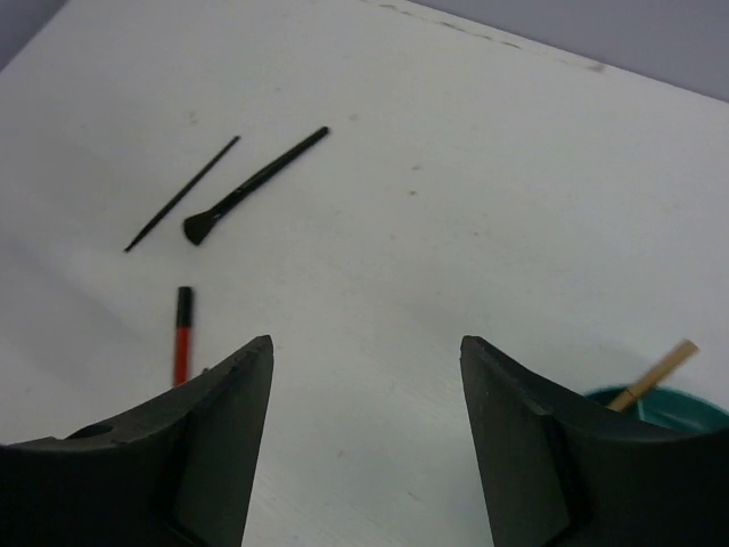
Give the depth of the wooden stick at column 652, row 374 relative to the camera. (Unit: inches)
About 9.1 in from the camera.

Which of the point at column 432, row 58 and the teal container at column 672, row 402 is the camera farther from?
The point at column 432, row 58, by depth.

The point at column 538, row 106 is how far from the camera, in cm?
Estimated at 42.0 cm.

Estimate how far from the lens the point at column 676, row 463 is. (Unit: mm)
It's roughly 46 mm from the lens.

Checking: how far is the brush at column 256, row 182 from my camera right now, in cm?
Depth: 43.8 cm.

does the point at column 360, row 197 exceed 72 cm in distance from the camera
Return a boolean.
false

